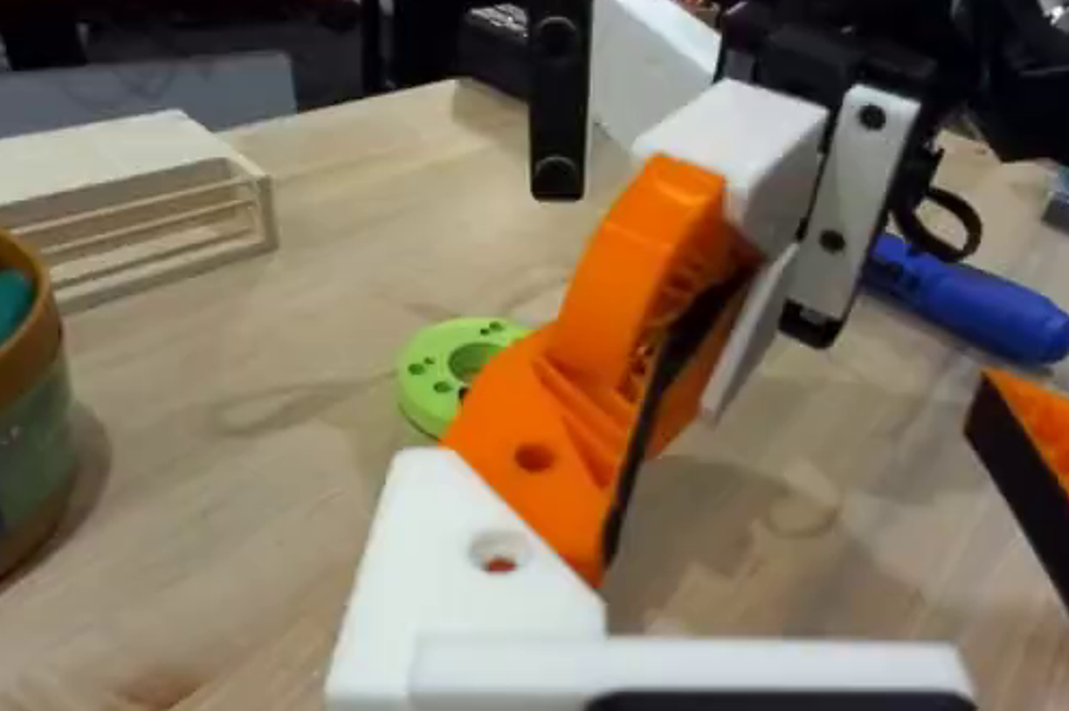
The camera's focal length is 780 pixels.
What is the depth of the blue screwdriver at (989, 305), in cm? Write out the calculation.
Physical size: about 4.7 cm
Opposite edges: (972, 344), (1002, 279)
Apparent size = sqrt((1002 - 972)^2 + (344 - 279)^2) = 72 px
Distance = focal length * physical size / apparent size = 780 * 4.7 / 72 = 50.9 cm
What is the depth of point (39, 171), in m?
0.431
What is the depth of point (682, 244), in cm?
16.3
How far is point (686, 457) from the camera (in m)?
0.411
